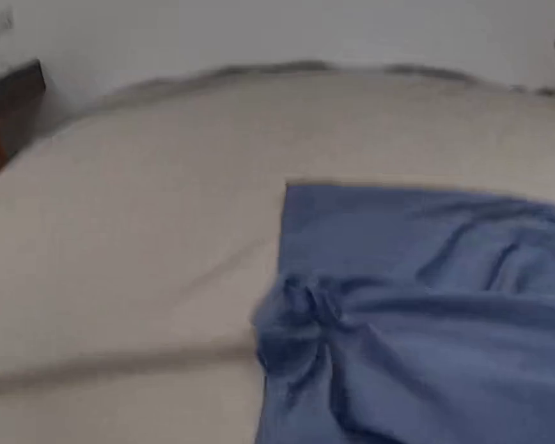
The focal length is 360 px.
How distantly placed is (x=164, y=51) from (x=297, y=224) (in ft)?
3.771

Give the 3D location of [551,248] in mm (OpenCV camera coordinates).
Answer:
(294, 13, 320)

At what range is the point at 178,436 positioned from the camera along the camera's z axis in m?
0.198

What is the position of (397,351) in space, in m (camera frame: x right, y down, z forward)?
(0.079, 0.085, 0.221)

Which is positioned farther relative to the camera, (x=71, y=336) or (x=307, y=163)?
(x=307, y=163)

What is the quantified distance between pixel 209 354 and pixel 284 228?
0.547 feet

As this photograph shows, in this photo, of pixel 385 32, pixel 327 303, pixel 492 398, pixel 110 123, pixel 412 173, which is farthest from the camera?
pixel 385 32

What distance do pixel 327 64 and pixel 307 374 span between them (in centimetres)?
119.4

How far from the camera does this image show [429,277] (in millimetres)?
296

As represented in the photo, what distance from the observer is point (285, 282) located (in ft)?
0.988

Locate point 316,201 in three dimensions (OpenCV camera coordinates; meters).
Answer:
(0.044, -0.024, 0.419)

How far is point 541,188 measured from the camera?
44.0 centimetres

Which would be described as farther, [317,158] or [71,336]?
[317,158]

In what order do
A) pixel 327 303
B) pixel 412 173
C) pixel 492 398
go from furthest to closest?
1. pixel 412 173
2. pixel 327 303
3. pixel 492 398

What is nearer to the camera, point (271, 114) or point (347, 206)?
point (347, 206)

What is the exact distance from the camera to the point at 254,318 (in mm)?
274

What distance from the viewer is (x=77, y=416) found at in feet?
0.703

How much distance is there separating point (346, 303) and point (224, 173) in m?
0.307

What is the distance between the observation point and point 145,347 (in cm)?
25.9

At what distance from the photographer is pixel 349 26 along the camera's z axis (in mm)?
1126

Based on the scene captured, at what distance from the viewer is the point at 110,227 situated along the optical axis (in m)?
0.434

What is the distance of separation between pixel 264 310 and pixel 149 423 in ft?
0.396

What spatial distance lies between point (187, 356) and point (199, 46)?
1.228 meters
